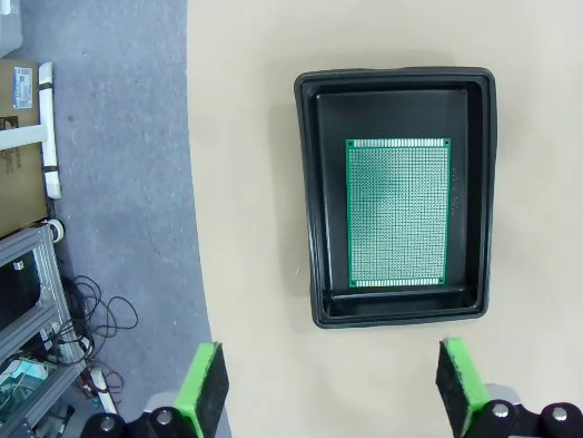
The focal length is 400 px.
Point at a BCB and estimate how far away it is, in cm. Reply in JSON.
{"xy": [398, 212], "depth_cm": 30.9}
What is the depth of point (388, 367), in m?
0.355
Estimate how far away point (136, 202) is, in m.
1.216
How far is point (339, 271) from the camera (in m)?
0.325
